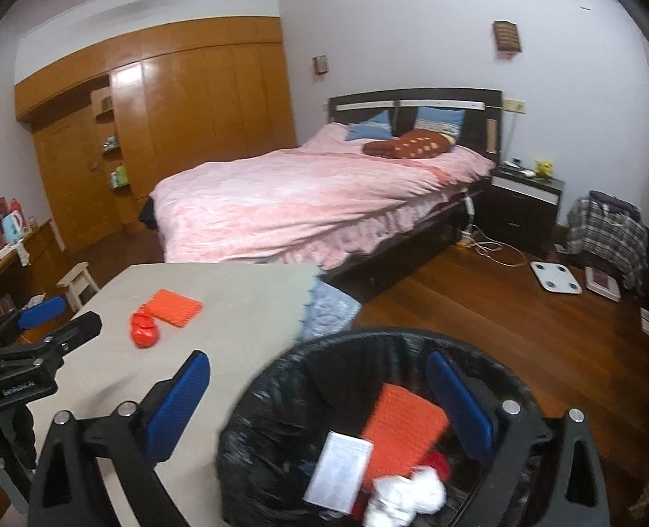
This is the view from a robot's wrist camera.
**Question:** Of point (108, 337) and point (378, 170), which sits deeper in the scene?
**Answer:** Point (378, 170).

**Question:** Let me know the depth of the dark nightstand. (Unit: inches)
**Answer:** 50.2 inches.

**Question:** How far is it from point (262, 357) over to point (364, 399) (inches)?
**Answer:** 6.1 inches.

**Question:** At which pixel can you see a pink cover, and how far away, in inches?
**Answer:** (309, 203), 35.7 inches

